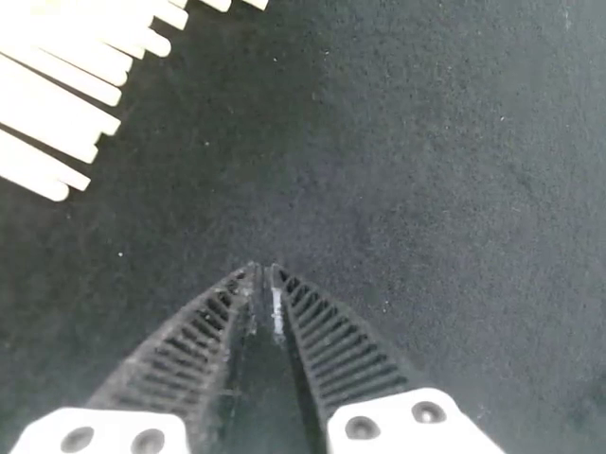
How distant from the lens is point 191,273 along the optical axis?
0.135 meters

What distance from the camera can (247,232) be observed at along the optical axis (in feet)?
0.473

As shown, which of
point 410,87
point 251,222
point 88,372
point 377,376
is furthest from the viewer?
point 410,87

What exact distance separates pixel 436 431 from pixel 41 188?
11.6 centimetres

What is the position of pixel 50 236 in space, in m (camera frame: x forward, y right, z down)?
(0.121, -0.069, 0.005)

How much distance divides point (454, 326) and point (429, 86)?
101 mm

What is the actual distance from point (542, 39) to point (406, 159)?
11.5cm

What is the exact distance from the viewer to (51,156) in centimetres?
12.4

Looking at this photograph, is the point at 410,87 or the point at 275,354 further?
the point at 410,87

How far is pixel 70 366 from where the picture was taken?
0.119m

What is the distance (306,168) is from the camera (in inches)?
6.15

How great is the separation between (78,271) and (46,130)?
4.1cm

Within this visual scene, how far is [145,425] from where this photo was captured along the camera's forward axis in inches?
2.91

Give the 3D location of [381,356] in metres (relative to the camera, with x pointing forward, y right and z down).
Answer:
(0.094, 0.018, 0.030)

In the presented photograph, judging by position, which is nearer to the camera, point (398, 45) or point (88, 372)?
point (88, 372)

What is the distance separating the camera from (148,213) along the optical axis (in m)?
0.132

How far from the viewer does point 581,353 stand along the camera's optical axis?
7.89 inches

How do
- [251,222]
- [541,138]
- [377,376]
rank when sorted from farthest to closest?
1. [541,138]
2. [251,222]
3. [377,376]

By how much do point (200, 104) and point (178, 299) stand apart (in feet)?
0.211

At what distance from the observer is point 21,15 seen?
4.82 inches

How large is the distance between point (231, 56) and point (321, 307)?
9.4cm

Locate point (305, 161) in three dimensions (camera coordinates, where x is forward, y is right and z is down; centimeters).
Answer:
(15.6, 0.3, -2.2)

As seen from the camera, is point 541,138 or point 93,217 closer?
point 93,217
